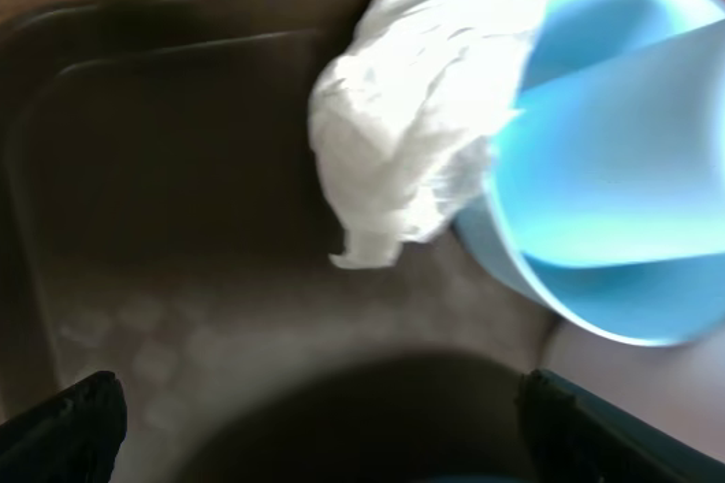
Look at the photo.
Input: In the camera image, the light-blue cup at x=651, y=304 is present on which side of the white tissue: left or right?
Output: Right.
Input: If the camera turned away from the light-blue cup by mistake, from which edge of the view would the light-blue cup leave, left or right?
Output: Right.
